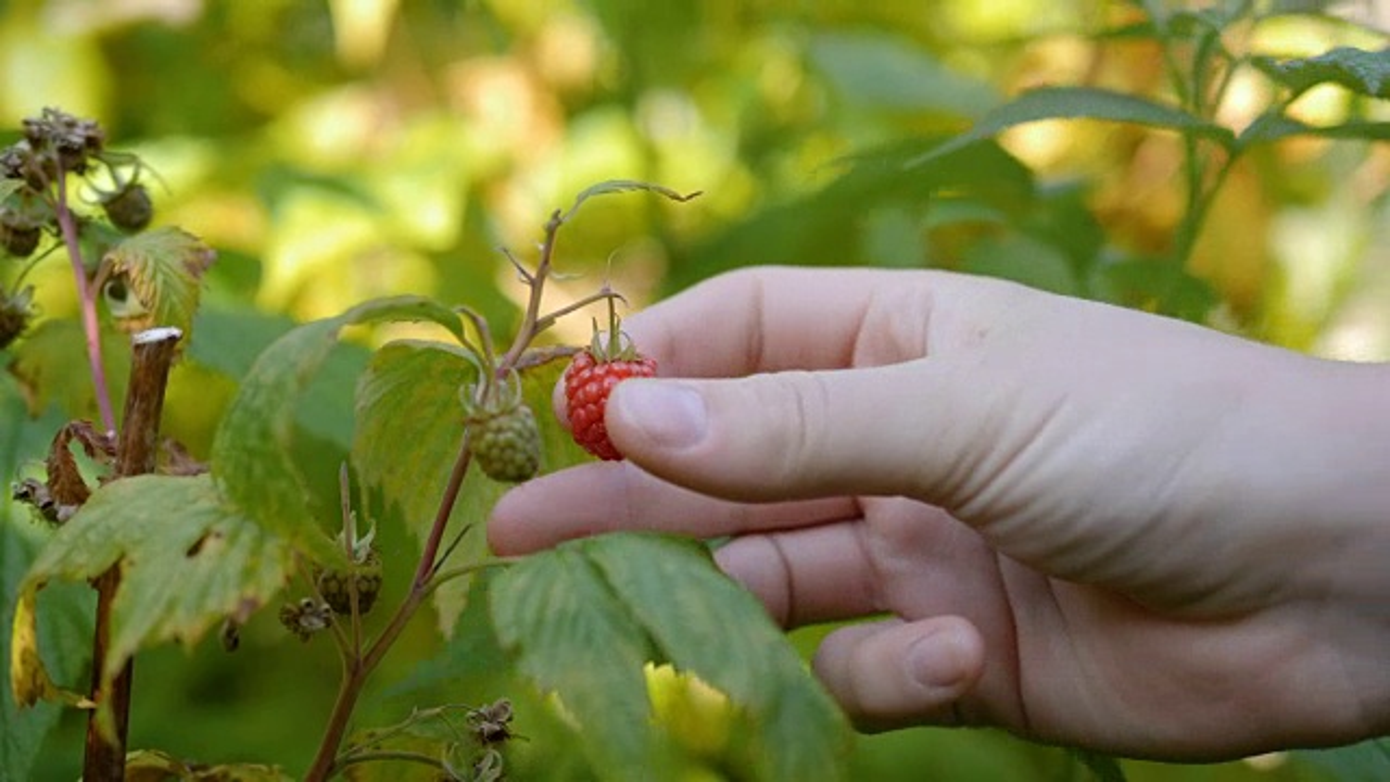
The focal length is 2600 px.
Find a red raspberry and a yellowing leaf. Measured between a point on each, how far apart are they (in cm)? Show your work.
Red raspberry: at (596, 394), depth ≈ 45.4 cm
Yellowing leaf: at (433, 444), depth ≈ 45.7 cm
Difference across the image ≈ 3.0 cm
Depth difference = 45.7 - 45.4 = 0.3 cm
Straight-line distance = √(difference across the image² + depth difference²) = √(3.0² + 0.3²) = 3.0 cm
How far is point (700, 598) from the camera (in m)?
0.403
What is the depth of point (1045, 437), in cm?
46.4
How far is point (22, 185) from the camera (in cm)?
45.1
